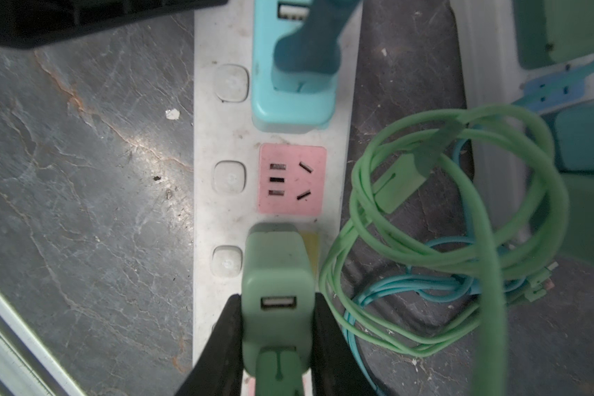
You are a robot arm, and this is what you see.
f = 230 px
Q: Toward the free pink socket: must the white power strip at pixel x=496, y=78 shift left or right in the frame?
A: left
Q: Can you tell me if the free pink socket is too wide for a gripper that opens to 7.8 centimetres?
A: no
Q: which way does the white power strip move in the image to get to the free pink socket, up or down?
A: down
